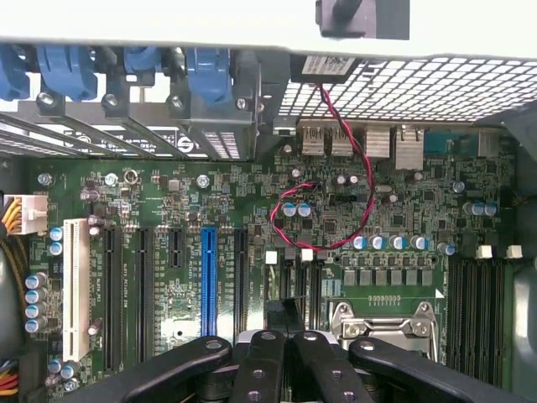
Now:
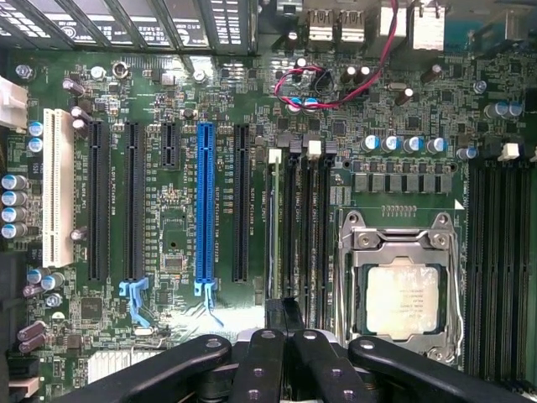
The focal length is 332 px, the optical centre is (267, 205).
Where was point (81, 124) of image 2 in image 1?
[97, 231]
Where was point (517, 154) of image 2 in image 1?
[490, 256]
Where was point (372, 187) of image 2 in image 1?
[360, 281]
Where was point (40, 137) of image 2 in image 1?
[60, 241]
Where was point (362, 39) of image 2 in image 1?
[350, 152]
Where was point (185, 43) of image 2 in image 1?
[189, 153]
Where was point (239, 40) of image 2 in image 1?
[238, 156]
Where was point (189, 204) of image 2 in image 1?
[194, 297]
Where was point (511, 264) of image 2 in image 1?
[487, 347]
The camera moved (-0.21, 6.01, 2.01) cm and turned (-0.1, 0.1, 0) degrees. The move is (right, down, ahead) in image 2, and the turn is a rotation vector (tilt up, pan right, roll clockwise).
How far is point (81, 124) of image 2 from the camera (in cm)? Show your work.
Match in image 1: (97, 231)
Lens distortion: small
With the camera's turn undone = (97, 231) rotated by (0.1, -0.1, 0) degrees = (96, 230)
Shift in y = 230 - 124 = 106 px
Pixels from centre = 230 - 205 = 25 px
Depth = (focal length * move down - pixels from centre * move ahead) / shift = (332 * 6.01 - 25 * 2.01) / 106 = (1995.32 - 50.25) / 106 = 1945.07 / 106 = 18.3 cm
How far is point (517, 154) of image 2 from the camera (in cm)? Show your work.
Match in image 1: (490, 256)
Lens distortion: small
With the camera's turn undone = (490, 256) rotated by (0.1, -0.1, 0) degrees = (489, 255)
Shift in y = 255 - 154 = 101 px
Pixels from centre = 255 - 205 = 50 px
Depth = (focal length * move down - pixels from centre * move ahead) / shift = (332 * 6.01 - 50 * 2.01) / 101 = (1995.32 - 100.5) / 101 = 1894.82 / 101 = 18.8 cm
